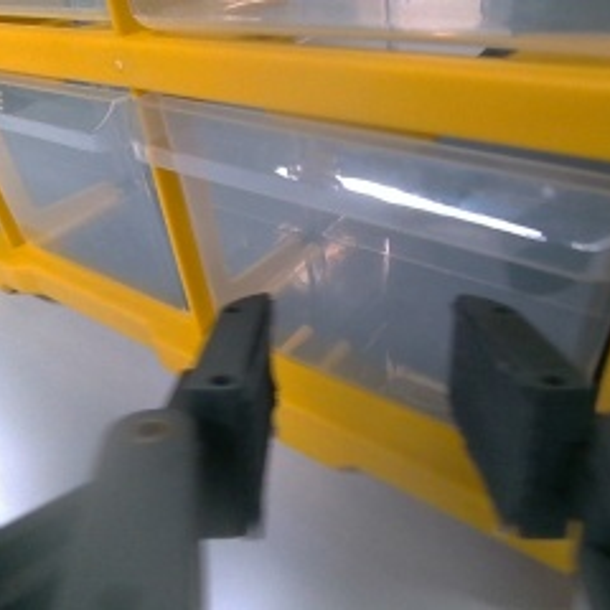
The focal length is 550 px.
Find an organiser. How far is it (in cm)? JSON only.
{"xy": [285, 174], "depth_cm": 12.2}
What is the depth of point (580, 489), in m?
0.075
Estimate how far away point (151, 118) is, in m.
0.137
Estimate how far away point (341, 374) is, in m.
0.165
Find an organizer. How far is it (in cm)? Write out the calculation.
Pixel: (54, 133)
Edge pixels: (9, 75), (183, 307)
Span in the image = √((183 − 9)² + (307 − 75)²) = 290 px
Real span ≈ 8.9 cm
Depth = focal length × real span / span in the image = 550 × 8.9 / 290 = 16.9 cm
